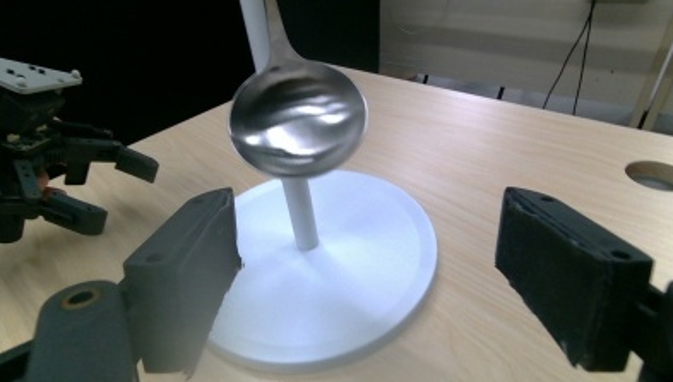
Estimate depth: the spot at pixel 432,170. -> 15.6 inches.
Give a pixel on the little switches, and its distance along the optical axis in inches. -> Not in view.
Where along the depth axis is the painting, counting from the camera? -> Not visible.
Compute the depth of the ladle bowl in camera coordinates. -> 7.2 inches.
